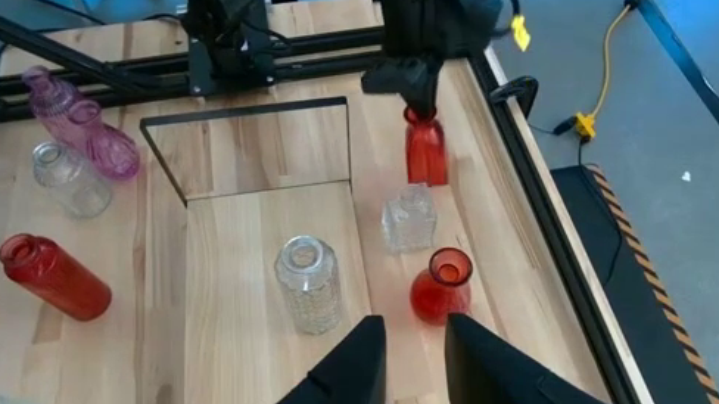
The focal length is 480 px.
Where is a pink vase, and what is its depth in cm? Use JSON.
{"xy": [111, 151], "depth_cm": 60.6}
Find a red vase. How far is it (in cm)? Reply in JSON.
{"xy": [441, 295], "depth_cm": 49.2}
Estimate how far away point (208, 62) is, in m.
0.717
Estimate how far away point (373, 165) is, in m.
0.659
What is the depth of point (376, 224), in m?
0.616
